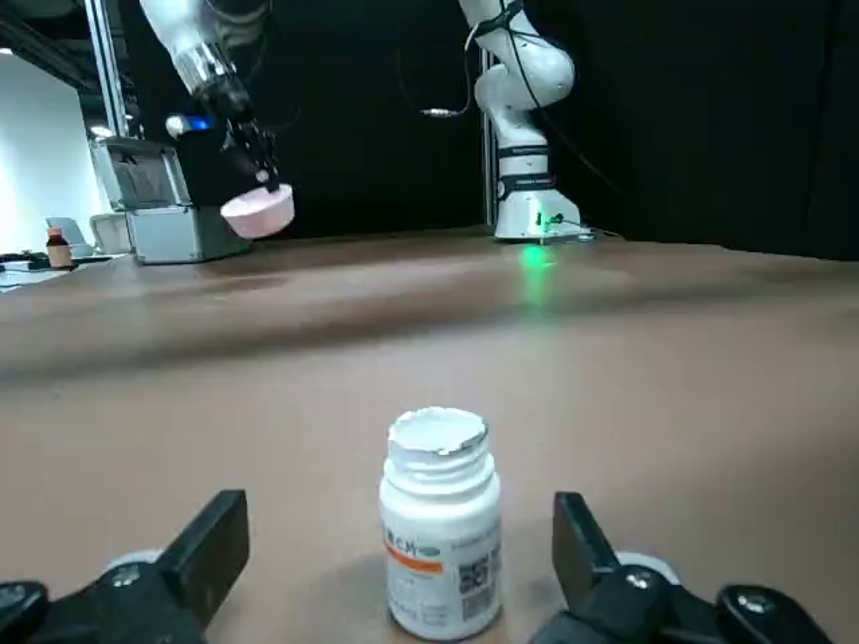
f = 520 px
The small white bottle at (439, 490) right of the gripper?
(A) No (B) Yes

(B) Yes

